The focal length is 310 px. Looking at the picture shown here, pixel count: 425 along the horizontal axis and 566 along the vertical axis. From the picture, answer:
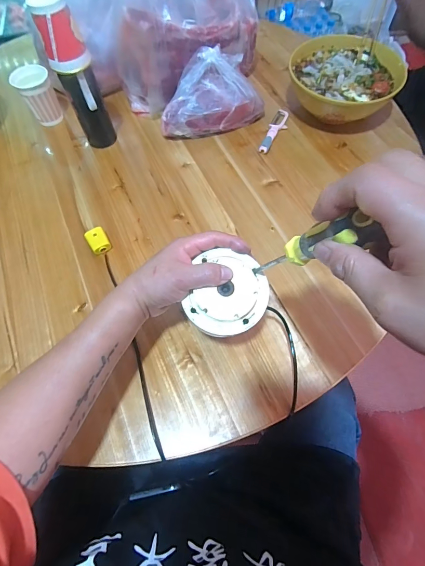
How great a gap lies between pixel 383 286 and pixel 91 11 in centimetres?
79.3

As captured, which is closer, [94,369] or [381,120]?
[94,369]

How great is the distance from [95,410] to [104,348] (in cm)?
14.2

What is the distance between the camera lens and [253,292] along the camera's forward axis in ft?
1.19

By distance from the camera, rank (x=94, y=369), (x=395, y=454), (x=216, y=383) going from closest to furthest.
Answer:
(x=94, y=369), (x=216, y=383), (x=395, y=454)

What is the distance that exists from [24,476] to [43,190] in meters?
0.51

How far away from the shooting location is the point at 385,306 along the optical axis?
16.9 centimetres

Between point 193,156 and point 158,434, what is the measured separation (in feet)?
1.70

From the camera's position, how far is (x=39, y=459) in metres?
0.28

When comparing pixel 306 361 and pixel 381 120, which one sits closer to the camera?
pixel 306 361

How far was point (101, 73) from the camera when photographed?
2.249ft

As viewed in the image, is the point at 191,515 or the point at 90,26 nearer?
the point at 191,515

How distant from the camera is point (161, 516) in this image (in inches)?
13.30

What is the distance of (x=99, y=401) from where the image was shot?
0.43 metres

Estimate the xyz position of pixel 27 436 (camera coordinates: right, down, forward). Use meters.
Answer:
(-0.166, 0.138, 0.279)

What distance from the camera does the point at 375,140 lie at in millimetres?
655

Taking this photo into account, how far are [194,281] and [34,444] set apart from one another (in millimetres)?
214

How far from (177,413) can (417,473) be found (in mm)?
1005

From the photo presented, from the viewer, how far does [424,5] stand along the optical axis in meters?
0.74

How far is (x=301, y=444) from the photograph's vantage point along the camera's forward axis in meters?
0.52

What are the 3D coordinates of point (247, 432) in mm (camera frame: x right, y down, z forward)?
(46, 198, 411)

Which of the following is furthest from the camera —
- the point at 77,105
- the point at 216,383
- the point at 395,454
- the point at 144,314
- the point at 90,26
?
the point at 395,454

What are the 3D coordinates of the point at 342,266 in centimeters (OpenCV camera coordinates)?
(8.2, -1.1, 19.7)
